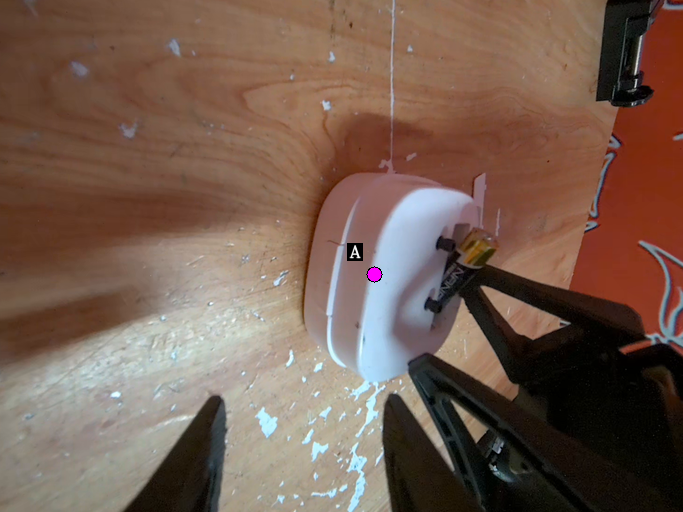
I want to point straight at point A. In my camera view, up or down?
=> Up.
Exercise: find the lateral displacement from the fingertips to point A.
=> 0.029 m right.
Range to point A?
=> 0.130 m.
